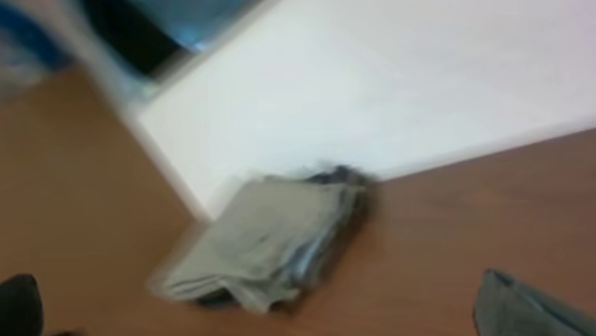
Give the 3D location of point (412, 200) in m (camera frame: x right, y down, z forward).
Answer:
(0.156, 0.044, 0.627)

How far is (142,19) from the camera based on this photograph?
819 millimetres

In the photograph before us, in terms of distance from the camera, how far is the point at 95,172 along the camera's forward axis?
3.228 ft

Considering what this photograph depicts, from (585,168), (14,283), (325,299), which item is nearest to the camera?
(14,283)

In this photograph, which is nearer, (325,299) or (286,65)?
(325,299)

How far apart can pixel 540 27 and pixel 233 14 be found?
44.0 cm

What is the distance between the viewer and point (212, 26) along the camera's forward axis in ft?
2.470

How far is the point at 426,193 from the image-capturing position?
620mm

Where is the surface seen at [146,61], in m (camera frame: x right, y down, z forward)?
(-0.316, -0.221, 0.884)

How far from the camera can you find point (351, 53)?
656mm

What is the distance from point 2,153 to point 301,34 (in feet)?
2.183

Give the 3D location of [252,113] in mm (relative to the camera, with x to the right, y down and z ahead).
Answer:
(-88, -103, 829)

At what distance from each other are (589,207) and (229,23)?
22.05 inches

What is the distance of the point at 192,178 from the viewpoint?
1.062 meters

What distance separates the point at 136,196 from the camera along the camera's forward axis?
1.044 meters

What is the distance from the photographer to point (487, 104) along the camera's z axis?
607 millimetres

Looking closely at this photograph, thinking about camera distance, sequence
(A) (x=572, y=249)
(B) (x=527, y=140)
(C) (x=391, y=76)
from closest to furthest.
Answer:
(A) (x=572, y=249), (B) (x=527, y=140), (C) (x=391, y=76)

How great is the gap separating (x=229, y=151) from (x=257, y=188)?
172mm

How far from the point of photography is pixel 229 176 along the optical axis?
0.979 meters

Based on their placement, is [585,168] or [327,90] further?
[327,90]

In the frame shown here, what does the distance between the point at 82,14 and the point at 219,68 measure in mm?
360

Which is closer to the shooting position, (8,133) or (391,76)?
(391,76)

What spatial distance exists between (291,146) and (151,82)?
34.4cm
